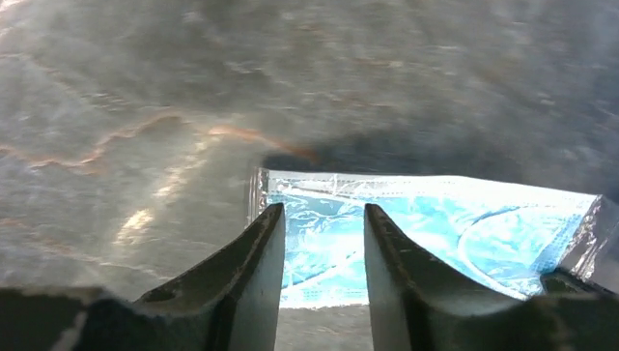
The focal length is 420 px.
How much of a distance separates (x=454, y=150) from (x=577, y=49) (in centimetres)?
10.3

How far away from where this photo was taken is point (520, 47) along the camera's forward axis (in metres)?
0.23

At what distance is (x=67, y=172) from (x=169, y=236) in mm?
54

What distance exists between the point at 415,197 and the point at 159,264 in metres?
0.13

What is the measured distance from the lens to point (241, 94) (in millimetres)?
188

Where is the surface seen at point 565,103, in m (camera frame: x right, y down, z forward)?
(0.171, -0.048, 0.268)

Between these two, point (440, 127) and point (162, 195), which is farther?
point (440, 127)

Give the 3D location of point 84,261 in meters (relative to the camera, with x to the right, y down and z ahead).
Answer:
(-0.104, 0.040, 0.199)

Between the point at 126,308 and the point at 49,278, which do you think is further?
the point at 49,278

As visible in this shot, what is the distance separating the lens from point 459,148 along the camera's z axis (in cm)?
25.1

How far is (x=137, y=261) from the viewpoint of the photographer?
20.8 centimetres

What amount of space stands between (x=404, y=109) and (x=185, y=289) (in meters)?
0.17

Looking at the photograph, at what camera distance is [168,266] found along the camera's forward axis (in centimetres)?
21.6

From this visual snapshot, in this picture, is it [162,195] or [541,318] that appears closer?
[541,318]

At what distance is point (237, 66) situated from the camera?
0.18 metres

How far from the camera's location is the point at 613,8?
246 millimetres

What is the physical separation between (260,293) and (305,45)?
0.12 metres

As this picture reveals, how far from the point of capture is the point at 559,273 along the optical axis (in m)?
0.24

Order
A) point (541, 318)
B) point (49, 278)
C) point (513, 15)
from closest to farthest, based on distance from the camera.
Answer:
1. point (541, 318)
2. point (49, 278)
3. point (513, 15)

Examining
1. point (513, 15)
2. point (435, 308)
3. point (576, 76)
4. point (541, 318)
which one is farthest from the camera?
point (576, 76)

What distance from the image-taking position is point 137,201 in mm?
195

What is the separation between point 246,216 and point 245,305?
13.7cm

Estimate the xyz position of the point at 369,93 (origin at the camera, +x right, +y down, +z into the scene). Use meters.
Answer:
(0.031, -0.042, 0.211)
